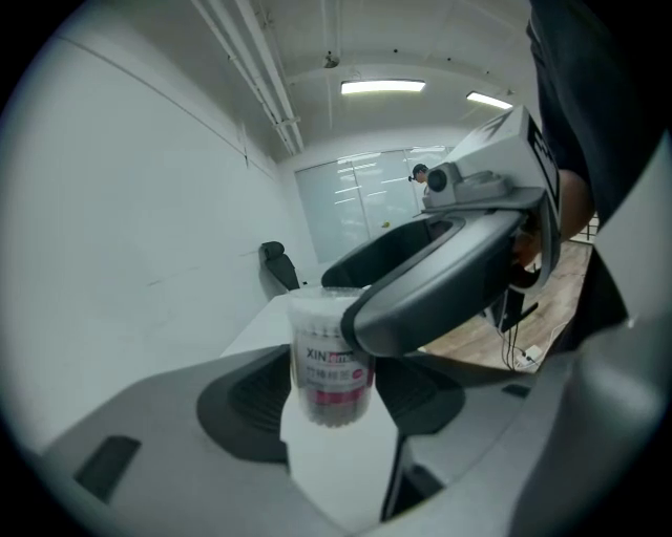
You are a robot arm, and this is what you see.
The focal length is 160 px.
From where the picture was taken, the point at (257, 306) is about 1.145 metres away.
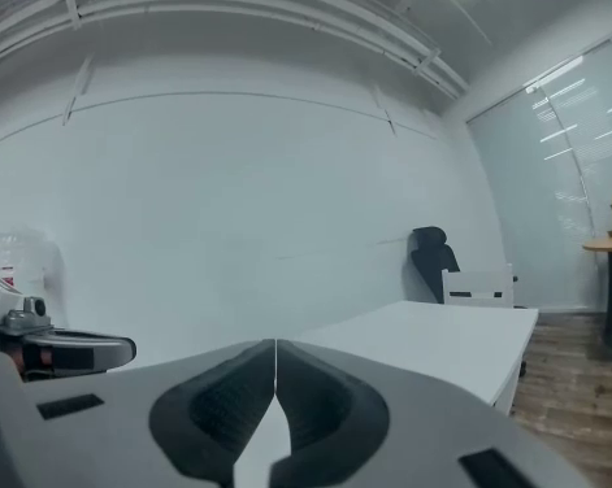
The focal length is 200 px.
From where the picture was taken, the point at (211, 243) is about 0.842 metres away.
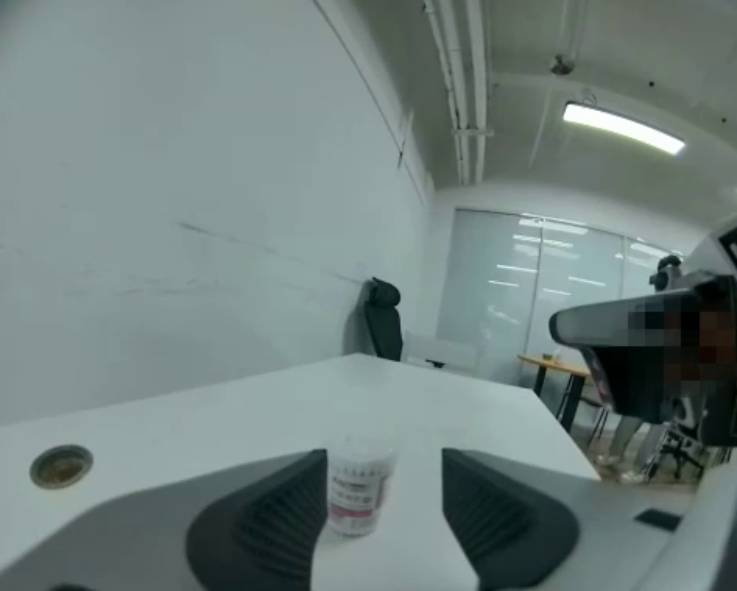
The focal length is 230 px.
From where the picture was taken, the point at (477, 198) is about 2.714 metres away.
